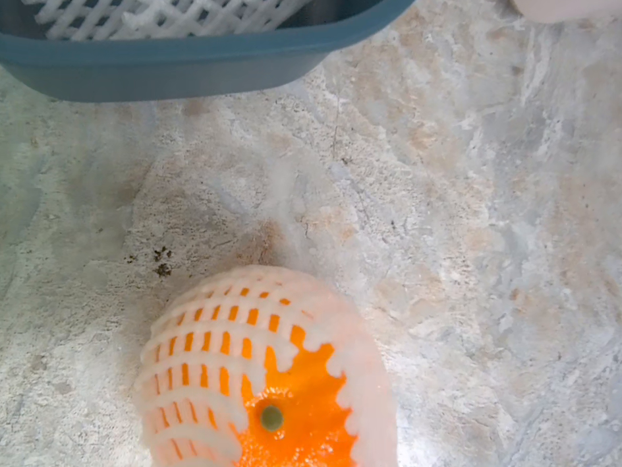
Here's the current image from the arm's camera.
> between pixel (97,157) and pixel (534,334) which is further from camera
Pixel (534,334)
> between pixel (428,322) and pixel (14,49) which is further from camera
Pixel (428,322)
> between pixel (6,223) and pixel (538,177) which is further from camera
Pixel (538,177)
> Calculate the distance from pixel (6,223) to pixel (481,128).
Approx. 19.9 cm
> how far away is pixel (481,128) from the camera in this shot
Approx. 21.2 cm
